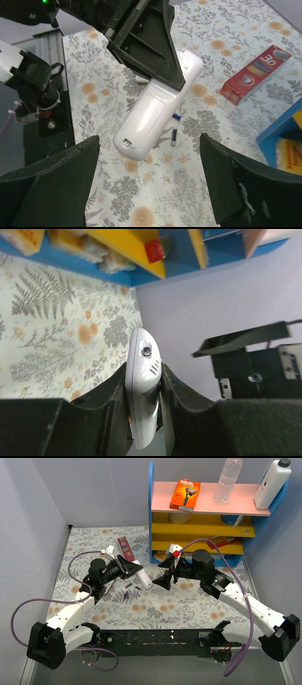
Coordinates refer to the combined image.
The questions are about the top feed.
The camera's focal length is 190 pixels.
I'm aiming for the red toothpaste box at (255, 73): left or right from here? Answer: Hmm, right.
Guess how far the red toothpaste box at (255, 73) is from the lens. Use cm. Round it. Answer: The red toothpaste box at (255, 73) sits about 45 centimetres away.
